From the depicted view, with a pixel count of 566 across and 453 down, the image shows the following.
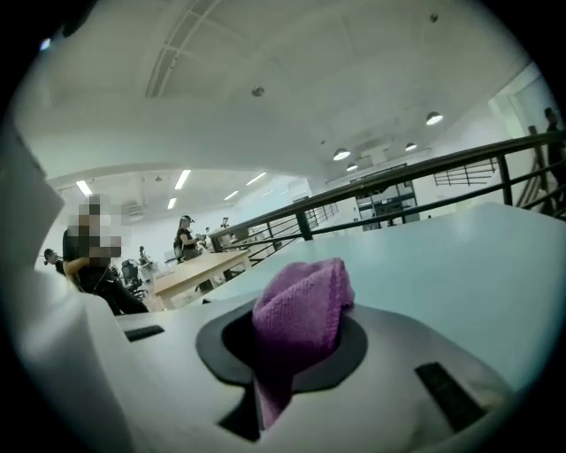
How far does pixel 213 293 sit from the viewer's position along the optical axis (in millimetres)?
445

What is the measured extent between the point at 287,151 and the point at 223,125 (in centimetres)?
219.2

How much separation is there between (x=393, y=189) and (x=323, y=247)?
25.163 feet

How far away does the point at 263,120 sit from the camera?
2819 mm

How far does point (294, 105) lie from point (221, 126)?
177.0 cm

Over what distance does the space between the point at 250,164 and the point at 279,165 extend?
1.03m

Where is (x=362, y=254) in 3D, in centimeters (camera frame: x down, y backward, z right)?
(10.9, -41.9, 27.2)

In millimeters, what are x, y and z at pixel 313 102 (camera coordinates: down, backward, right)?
(-2933, -2531, 715)

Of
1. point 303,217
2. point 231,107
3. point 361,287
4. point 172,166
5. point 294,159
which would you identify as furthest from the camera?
point 294,159

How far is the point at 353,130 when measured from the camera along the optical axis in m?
3.78

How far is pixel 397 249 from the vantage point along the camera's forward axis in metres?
0.34

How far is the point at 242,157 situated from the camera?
2.62 m

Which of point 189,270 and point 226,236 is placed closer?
point 189,270

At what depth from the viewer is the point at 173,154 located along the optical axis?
59.61 inches

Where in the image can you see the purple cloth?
(301, 319)

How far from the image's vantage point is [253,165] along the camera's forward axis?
2858 mm

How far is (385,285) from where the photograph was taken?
0.23 metres

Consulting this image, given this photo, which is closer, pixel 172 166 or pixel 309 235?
pixel 309 235
